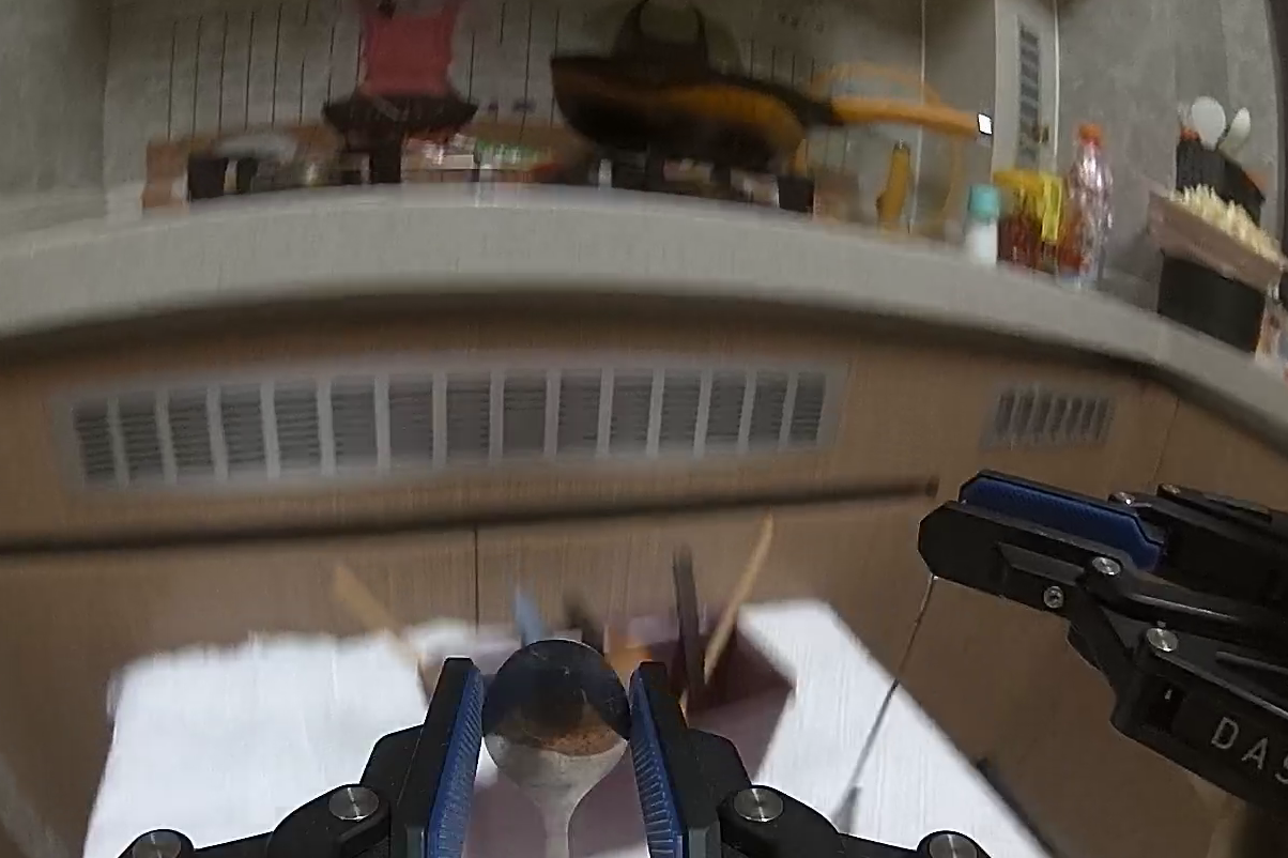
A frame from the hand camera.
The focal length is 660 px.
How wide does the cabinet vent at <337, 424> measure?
2.7 in
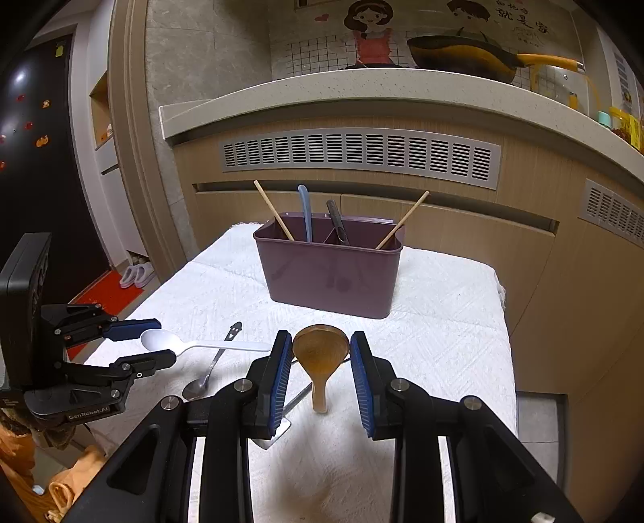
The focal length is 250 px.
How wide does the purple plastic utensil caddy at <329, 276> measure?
7.0 in
